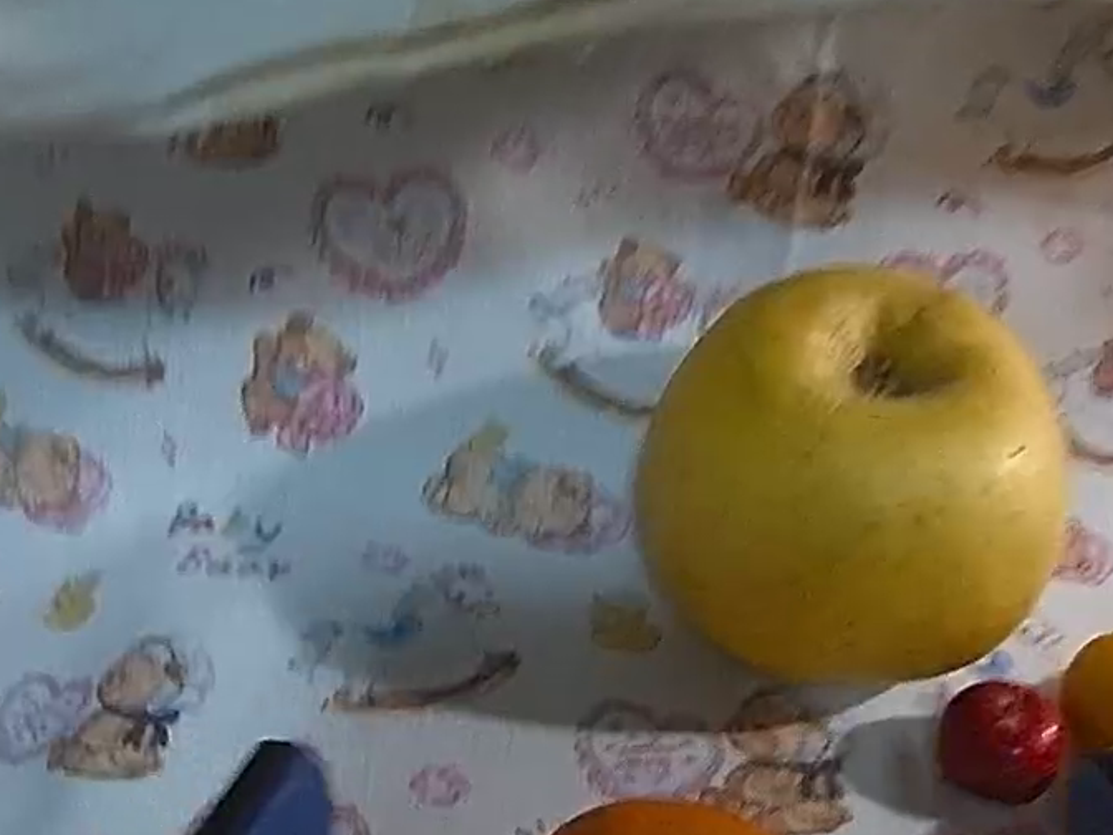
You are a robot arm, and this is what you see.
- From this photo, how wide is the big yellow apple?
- 81 millimeters
